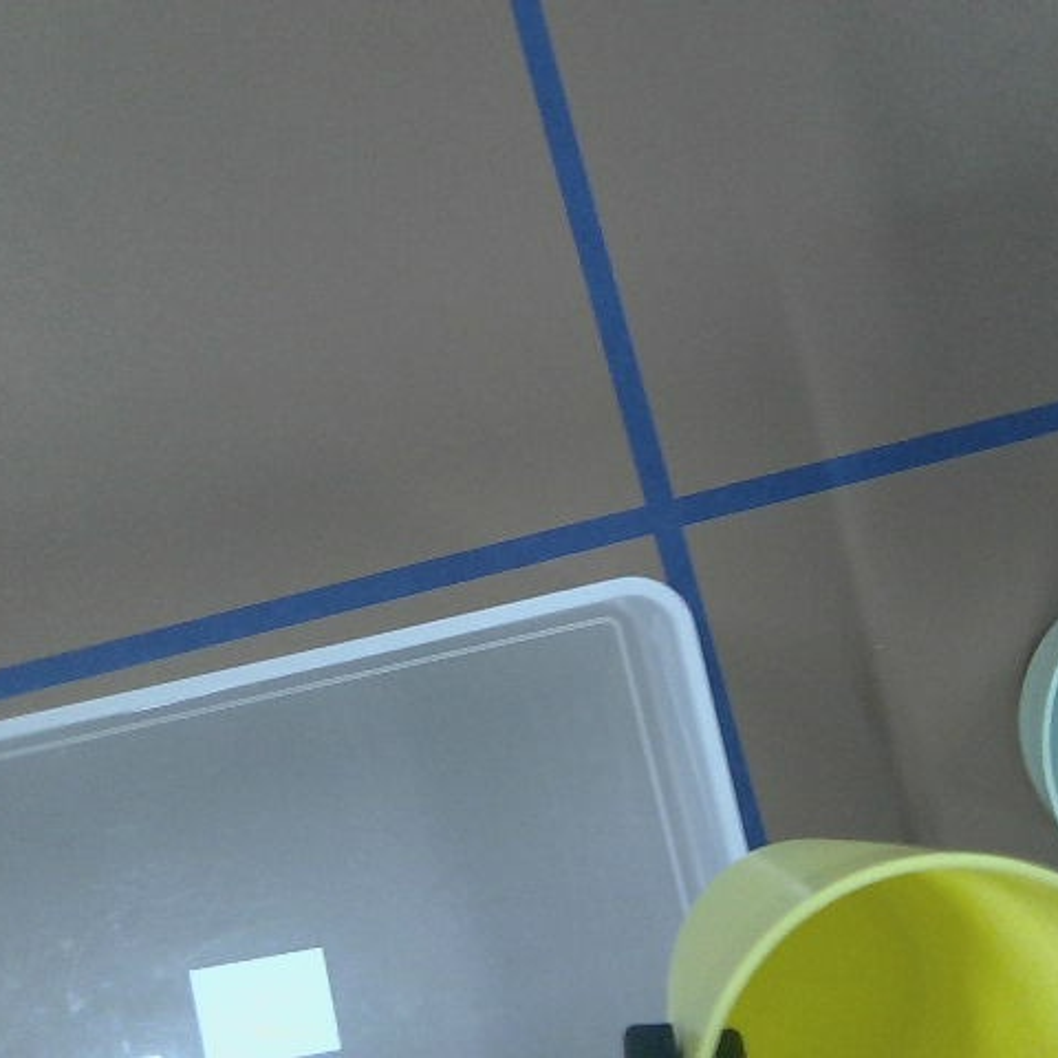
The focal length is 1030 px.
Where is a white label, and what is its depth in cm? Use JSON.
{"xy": [261, 1003], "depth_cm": 32.2}
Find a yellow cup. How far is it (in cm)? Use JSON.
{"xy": [940, 970], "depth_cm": 21.5}
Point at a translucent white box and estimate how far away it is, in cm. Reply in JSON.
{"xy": [347, 838], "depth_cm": 32.3}
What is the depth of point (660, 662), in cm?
32.6
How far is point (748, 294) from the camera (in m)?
0.328
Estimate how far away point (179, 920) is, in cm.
32.1
